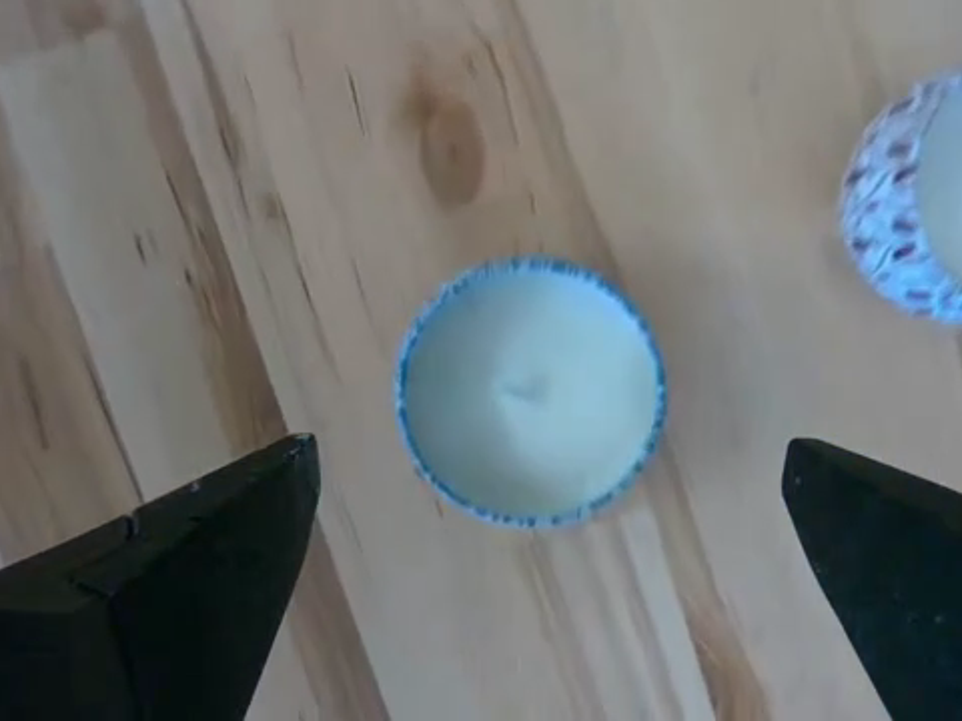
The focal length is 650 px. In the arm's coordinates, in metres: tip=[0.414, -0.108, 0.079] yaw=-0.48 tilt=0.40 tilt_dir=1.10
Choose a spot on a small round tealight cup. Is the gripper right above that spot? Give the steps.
Small round tealight cup: at (528, 381)
Where the gripper would land: (540, 457)
Gap right in the image ≈ -0.003 m
Gap up in the image ≈ 0.018 m
Image right, in the arm's axes = (cos(yaw), sin(yaw)) = (cos(-0.48), sin(-0.48)) = (0.887, -0.462)
Image up, in the arm's axes = (-sin(yaw), cos(yaw)) = (0.462, 0.887)
Move = gap right × image right + gap up × image up = -0.003 × (0.887, -0.462) + 0.018 × (0.462, 0.887) = (0.006, 0.017) m
Target = tip + move = (0.414, -0.108) + (0.006, 0.017) = (0.420, -0.091) m
Distance to move = √(0.006² + 0.017²) = 0.018 m
Lined up (within 0.02 m)? 0.018 < 0.02, so yes
